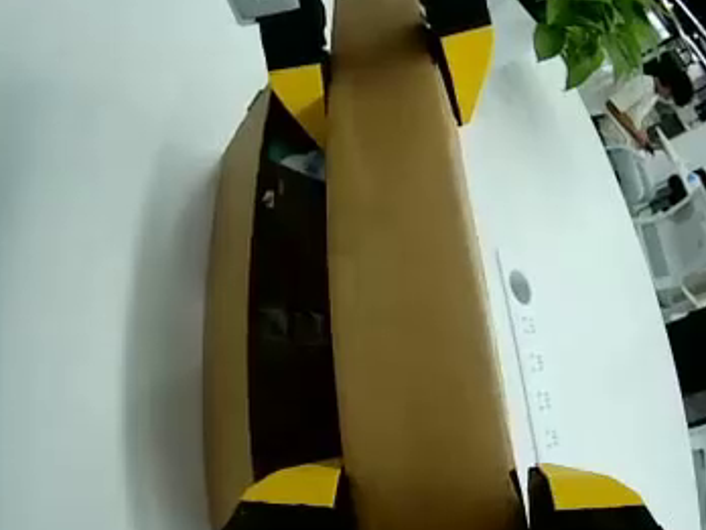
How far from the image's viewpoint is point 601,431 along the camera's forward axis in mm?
442

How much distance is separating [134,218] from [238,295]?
107 mm

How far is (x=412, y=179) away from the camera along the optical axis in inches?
4.88

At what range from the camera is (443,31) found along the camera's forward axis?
0.135 m

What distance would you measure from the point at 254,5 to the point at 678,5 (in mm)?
6954

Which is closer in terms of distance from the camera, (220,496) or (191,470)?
(220,496)

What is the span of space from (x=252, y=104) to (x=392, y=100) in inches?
6.08

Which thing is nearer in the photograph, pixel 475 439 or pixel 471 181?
pixel 475 439

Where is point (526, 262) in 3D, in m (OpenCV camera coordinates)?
(0.204, -0.003, 0.476)

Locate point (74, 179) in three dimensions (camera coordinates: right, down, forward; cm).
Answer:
(-17.9, -5.3, 22.4)

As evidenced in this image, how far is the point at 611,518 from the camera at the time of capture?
0.064 m

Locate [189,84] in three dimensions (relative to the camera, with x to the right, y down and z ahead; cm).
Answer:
(-13.4, -14.0, 30.0)

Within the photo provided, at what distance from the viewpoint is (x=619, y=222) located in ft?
2.572

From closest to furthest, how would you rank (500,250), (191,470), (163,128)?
1. (191,470)
2. (163,128)
3. (500,250)

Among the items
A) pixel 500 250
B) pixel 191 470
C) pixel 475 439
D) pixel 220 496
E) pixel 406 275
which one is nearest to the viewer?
pixel 475 439

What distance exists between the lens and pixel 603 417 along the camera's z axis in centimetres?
45.9

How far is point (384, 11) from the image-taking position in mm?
164

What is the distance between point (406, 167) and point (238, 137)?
0.178m

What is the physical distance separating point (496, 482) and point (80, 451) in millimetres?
204

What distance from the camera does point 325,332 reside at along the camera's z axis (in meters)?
0.211

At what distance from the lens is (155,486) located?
0.623ft

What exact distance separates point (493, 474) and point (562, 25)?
64.0 centimetres

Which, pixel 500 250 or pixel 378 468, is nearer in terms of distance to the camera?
pixel 378 468
